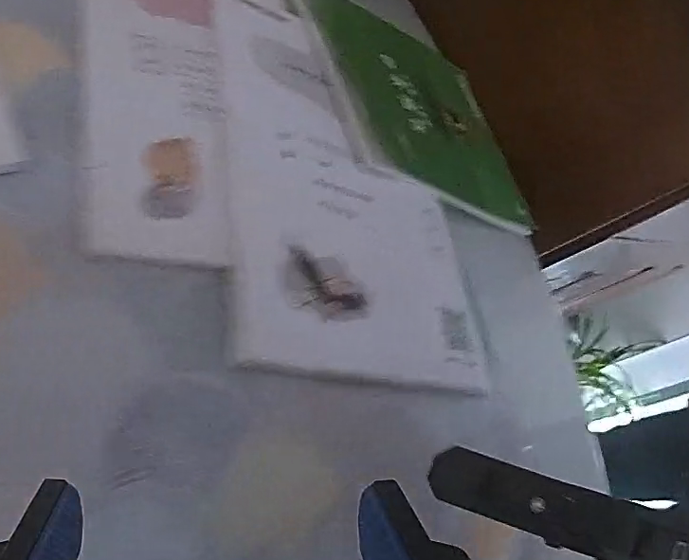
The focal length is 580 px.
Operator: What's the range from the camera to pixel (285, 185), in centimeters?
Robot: 26.0 cm
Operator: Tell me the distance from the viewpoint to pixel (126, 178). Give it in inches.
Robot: 8.2 in
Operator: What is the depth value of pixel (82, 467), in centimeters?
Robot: 15.7 cm
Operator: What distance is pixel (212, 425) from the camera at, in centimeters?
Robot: 19.5 cm
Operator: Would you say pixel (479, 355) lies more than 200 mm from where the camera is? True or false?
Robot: true
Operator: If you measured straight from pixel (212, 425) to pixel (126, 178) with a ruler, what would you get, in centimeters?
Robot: 9.8 cm
